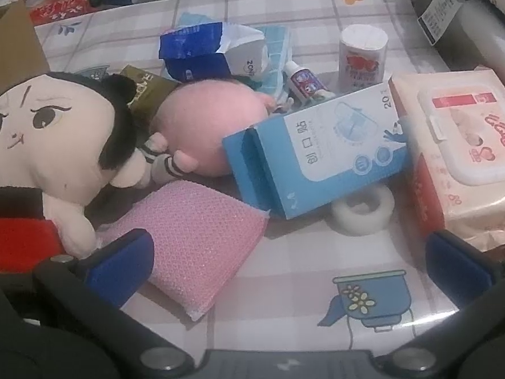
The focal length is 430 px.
Operator: Does moving the tape roll near (x=365, y=210) to the image centre require decreasing its x-coordinate?
Robot: yes
Operator: Is the list [the plush doll near (x=37, y=150), the tape roll near (x=365, y=210)] already sorted by image x from smallest to largest, with x growing rightward?
Robot: yes
Operator: If the pink plush near (x=208, y=122) were turned to face the small tube near (x=308, y=84), would it be facing to the right or left in the photo?
Robot: right
Operator: Is the arm more likely to bump nearby things while moving the tape roll near (x=365, y=210) than while moving the blue carton near (x=323, y=156)?
Robot: no
Operator: If arms enter from the left and right edges of the photo and the nearer arm always does the grasp, should the right arm take the white canister near (x=363, y=59)?
Robot: yes
Operator: To hold on to the plush doll near (x=37, y=150) with a single half-width crop, which side should I cut away, right or left?
Robot: right
